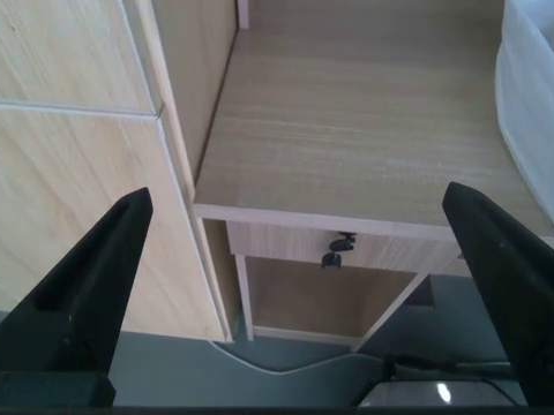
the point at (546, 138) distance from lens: 15.4 inches
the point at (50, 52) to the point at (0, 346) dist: 10.6 inches
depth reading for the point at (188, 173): 15.7 inches
